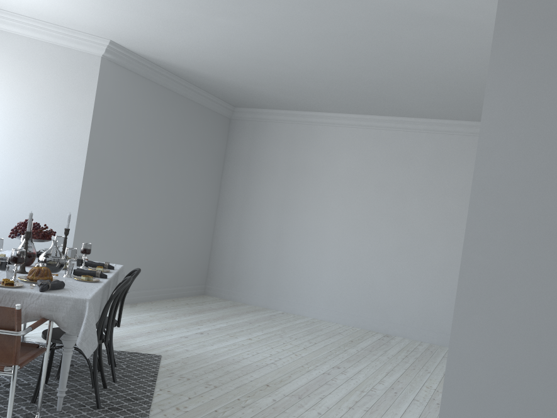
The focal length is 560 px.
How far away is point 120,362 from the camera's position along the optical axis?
5019mm

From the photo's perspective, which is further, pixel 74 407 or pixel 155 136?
pixel 155 136

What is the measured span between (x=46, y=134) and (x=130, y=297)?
2.61 metres

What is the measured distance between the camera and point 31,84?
6.50m

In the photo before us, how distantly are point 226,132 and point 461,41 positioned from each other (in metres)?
5.43

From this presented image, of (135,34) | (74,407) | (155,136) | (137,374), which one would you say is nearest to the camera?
(74,407)

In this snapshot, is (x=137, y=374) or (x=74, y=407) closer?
(x=74, y=407)

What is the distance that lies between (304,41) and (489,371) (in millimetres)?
4467

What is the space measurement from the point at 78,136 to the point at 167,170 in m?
1.83

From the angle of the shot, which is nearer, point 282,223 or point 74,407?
point 74,407

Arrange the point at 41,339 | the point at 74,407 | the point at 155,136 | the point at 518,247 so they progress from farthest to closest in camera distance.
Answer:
the point at 155,136 → the point at 41,339 → the point at 74,407 → the point at 518,247

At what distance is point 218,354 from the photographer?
582cm

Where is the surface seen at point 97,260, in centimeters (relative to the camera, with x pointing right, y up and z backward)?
(-235, -67, -725)

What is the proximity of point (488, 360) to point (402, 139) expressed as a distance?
7.08 metres

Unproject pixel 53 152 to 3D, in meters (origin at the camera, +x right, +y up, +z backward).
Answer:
(-2.68, 0.68, -6.65)

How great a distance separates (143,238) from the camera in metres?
8.07

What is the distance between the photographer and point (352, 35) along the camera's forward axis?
5.40 meters

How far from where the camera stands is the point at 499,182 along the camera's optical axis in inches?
78.9

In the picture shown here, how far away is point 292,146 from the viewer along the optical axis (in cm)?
947

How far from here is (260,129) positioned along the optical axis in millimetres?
9734

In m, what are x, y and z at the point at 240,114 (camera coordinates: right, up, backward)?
(-0.68, 1.66, -9.83)

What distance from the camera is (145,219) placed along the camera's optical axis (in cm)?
806

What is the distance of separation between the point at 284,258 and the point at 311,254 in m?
0.50
